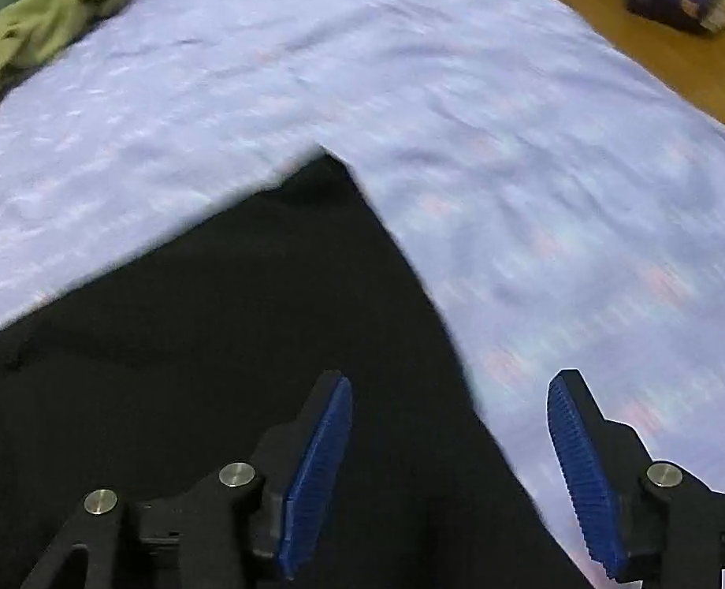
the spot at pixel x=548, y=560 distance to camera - 15.2 centimeters
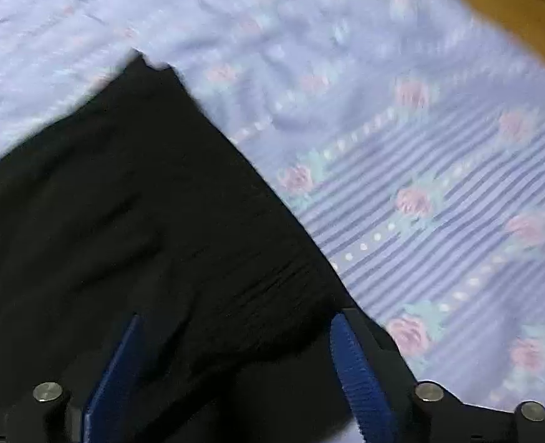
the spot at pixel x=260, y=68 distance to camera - 25.4 centimeters
